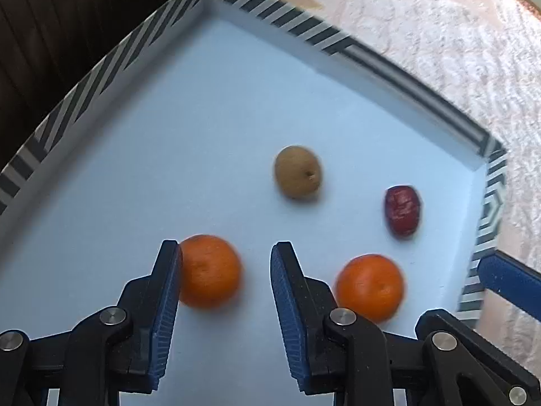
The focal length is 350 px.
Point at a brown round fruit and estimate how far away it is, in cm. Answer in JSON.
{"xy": [299, 172], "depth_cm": 15.8}
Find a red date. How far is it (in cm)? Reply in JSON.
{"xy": [401, 200], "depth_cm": 16.2}
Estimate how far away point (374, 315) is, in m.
0.132
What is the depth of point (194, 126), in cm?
18.6
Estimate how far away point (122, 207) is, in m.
0.165
